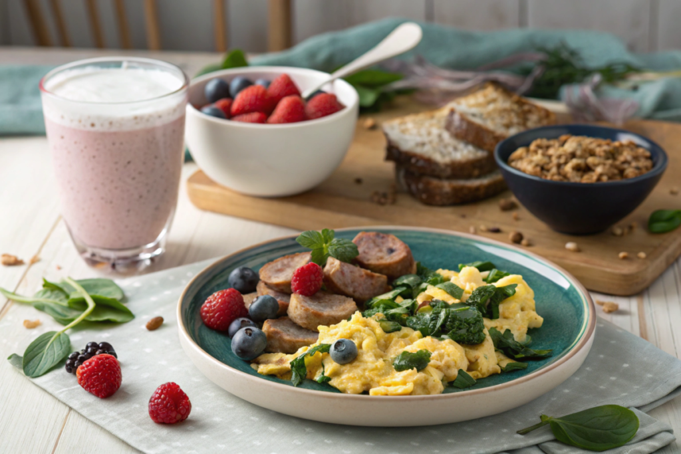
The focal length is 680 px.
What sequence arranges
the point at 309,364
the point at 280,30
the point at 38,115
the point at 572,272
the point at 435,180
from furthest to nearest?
1. the point at 280,30
2. the point at 38,115
3. the point at 435,180
4. the point at 572,272
5. the point at 309,364

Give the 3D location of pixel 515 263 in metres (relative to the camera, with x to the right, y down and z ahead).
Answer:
(0.62, 0.13, 2.42)

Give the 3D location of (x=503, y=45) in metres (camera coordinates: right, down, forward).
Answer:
(1.07, -1.20, 4.49)

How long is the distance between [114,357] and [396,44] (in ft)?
6.71

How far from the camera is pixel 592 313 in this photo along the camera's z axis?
2031mm

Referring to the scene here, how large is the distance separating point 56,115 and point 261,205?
98 cm

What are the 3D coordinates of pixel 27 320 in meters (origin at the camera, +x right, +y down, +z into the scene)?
(-1.07, 0.32, 2.34)

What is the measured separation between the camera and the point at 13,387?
201 cm

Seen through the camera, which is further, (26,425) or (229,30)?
(229,30)

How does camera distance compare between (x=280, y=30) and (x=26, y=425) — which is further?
(x=280, y=30)

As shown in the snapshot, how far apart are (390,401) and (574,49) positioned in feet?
11.7

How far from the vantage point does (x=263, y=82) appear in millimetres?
3271

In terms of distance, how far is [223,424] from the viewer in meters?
1.82

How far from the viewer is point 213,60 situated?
16.4 ft

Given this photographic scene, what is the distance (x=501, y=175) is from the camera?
3033 millimetres

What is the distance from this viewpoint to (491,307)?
2.02m

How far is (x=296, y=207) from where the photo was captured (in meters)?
3.06

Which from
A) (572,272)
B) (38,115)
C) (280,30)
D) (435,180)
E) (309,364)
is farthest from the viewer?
(280,30)

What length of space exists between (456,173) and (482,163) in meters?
0.15

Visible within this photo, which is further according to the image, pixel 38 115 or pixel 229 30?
pixel 229 30

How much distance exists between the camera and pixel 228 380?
1.81m

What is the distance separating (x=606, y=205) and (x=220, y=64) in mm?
2297

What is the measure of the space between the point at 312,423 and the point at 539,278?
98 cm
